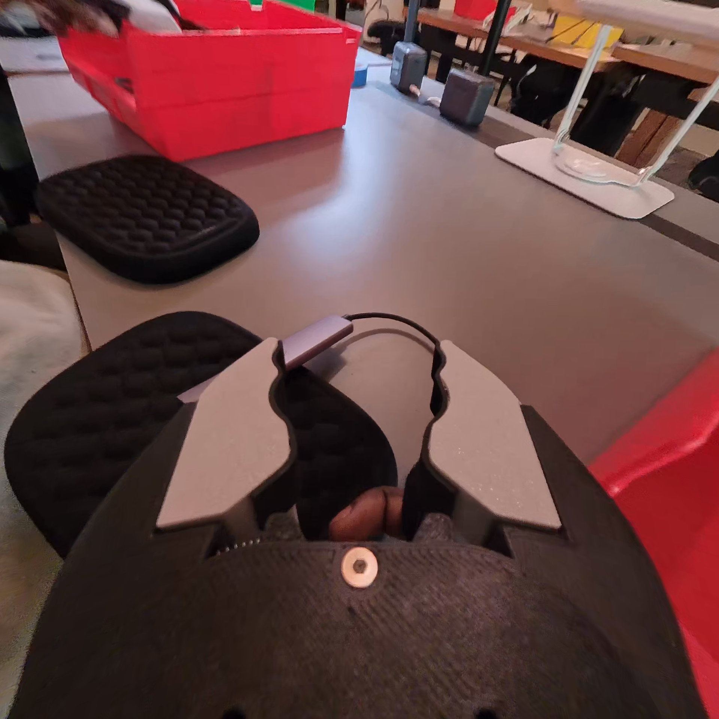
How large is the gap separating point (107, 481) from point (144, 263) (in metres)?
0.156

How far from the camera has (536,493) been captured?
66 millimetres

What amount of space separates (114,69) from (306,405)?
54.6cm

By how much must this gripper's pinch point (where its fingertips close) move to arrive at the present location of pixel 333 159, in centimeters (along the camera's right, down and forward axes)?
(-3.4, -25.1, 24.5)

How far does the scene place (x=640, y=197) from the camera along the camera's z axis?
414mm

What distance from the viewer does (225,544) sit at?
6.2 cm

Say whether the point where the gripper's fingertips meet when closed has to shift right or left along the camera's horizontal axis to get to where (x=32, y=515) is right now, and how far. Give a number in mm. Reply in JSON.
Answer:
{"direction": "left", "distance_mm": 135}

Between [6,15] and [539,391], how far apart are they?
1.041 metres

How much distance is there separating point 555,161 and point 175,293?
0.546 metres

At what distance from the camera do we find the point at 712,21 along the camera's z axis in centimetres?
28.6

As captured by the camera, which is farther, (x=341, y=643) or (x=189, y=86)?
(x=189, y=86)

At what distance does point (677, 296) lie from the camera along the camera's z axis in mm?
291

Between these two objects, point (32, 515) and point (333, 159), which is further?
point (333, 159)

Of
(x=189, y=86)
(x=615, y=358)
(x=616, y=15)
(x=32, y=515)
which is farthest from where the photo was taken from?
(x=616, y=15)

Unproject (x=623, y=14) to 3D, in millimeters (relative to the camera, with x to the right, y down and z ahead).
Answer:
(288, -375, 329)

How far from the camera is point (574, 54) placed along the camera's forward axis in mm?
1243

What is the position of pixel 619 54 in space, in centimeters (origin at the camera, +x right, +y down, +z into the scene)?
(101.5, -119.2, 117.8)

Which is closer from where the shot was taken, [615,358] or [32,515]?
[32,515]

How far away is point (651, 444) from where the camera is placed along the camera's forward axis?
0.305 ft

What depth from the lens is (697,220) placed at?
39.8 centimetres

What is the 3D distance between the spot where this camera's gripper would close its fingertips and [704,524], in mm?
211

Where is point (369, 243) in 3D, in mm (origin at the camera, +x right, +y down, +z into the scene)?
(10, -111, 289)

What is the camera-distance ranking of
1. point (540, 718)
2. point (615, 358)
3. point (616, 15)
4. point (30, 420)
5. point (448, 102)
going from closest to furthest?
point (540, 718) → point (30, 420) → point (615, 358) → point (616, 15) → point (448, 102)

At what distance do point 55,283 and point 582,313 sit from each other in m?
0.409

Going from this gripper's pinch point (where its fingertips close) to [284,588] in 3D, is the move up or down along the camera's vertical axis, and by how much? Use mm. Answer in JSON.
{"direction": "down", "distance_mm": 44}

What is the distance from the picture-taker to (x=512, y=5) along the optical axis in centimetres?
144.1

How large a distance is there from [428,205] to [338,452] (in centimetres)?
31.1
